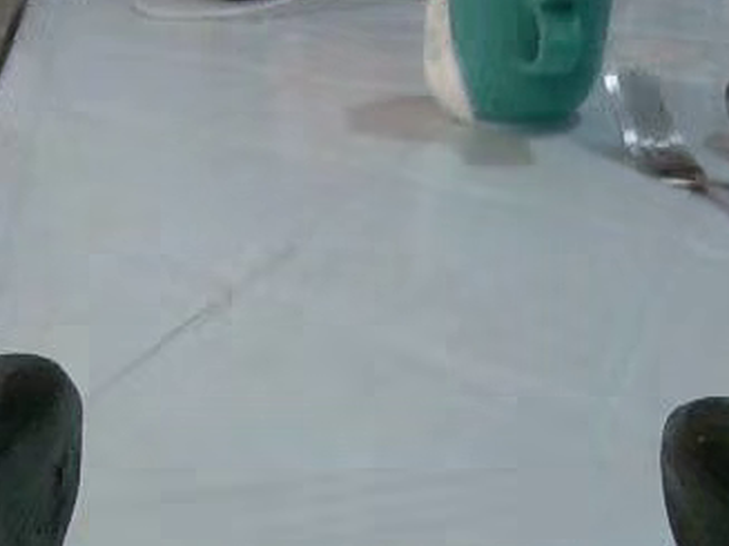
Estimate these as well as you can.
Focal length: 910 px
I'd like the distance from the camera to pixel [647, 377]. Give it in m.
0.230 m
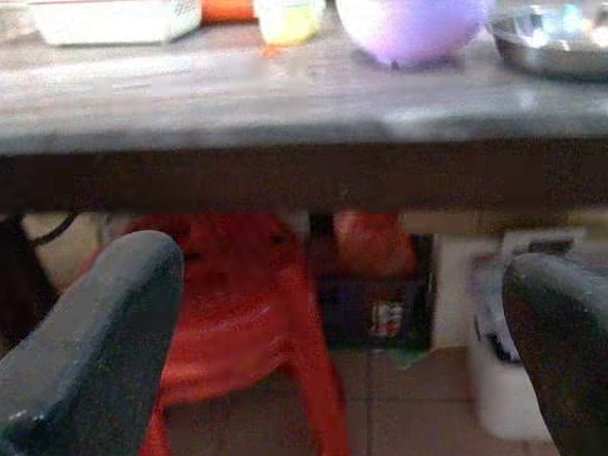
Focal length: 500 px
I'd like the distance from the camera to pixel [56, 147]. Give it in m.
0.367 m
